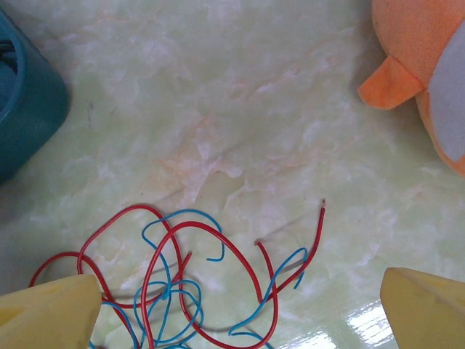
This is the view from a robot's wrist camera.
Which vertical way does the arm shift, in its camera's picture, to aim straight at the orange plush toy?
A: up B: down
A
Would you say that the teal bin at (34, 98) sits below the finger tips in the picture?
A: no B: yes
A
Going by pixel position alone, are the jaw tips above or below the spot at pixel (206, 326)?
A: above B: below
A
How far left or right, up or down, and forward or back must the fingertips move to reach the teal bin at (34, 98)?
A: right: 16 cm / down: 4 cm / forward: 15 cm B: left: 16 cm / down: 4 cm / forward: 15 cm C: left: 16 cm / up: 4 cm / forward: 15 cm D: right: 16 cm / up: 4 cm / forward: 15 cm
C
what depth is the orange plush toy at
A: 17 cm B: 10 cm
A
